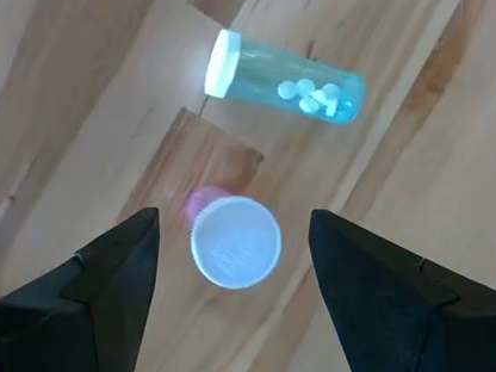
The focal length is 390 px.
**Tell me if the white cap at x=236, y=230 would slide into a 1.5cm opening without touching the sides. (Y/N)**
N

